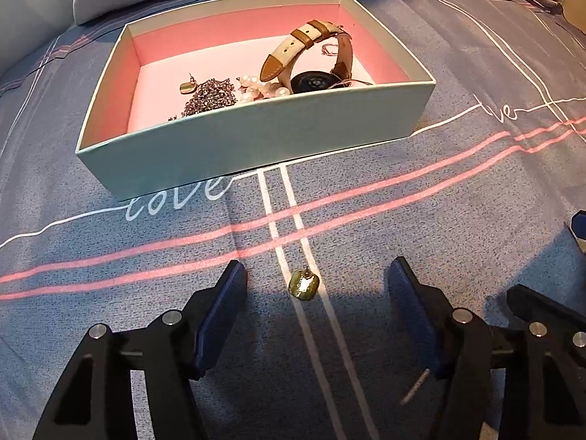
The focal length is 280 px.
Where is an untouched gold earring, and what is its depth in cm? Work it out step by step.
Position in the image: (304, 285)
Opposite edges: (291, 277), (317, 290)
Apparent span = √((317 − 291)² + (290 − 277)²) = 29 px
Physical span ≈ 1.4 cm
Distance from the camera = focal length × physical span / apparent span = 280 × 1.4 / 29 = 13.5 cm
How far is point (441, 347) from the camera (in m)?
0.07
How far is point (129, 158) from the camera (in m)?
0.12
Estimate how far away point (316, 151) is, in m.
0.17
